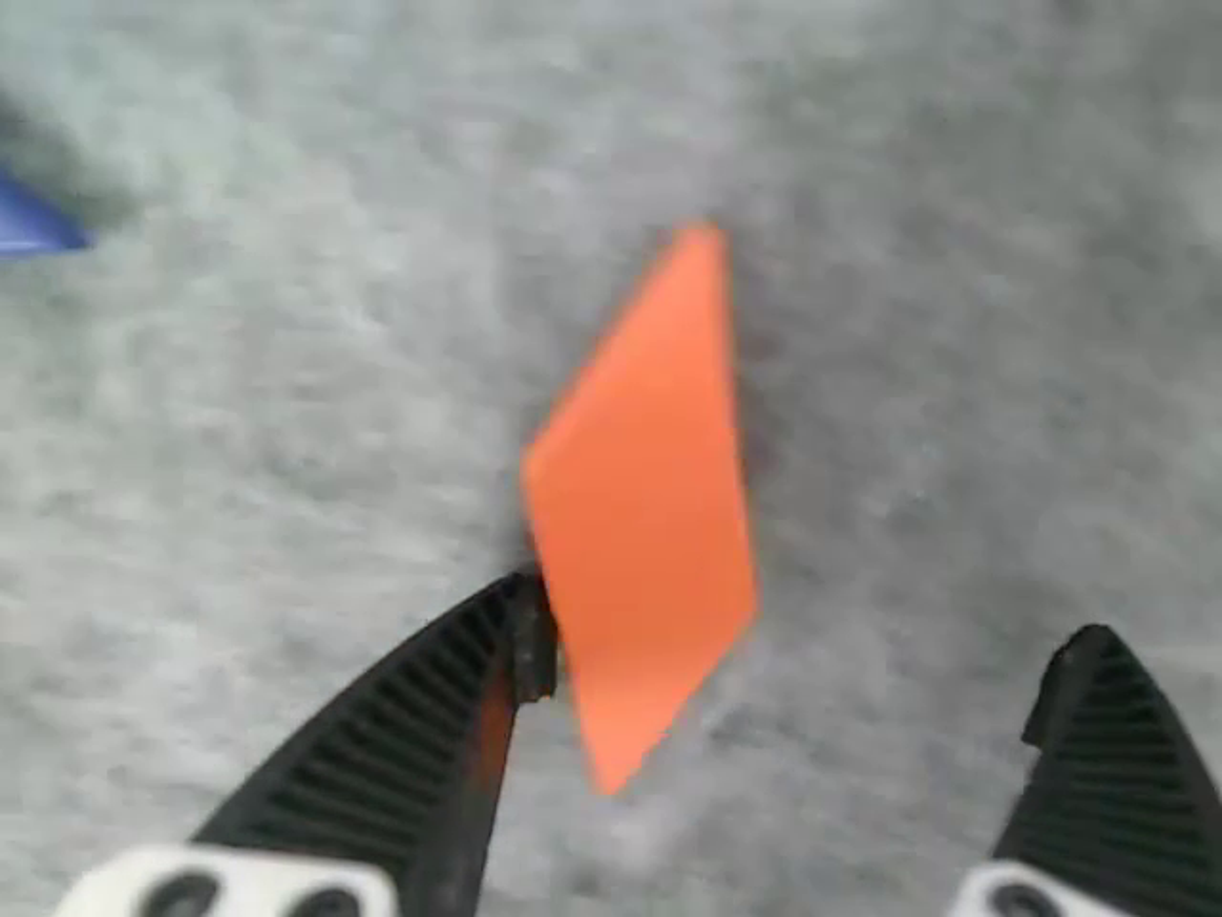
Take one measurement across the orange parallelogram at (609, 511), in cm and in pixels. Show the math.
Physical size ≈ 2.8 cm
Endpoints: (528, 519), (744, 500)
Size in the image = sqrt((744 - 528)^2 + (519 - 500)^2) = 217 px
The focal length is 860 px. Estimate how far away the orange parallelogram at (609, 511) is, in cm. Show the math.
Distance = focal length * physical size / size in the image = 860 * 2.8 / 217 = 11.1 cm
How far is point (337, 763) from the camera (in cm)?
8.6
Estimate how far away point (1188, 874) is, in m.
0.07
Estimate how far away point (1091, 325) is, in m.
0.10
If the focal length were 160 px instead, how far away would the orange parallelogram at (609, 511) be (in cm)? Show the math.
Distance = focal length * physical size / size in the image = 160 * 2.8 / 217 = 2.1 cm
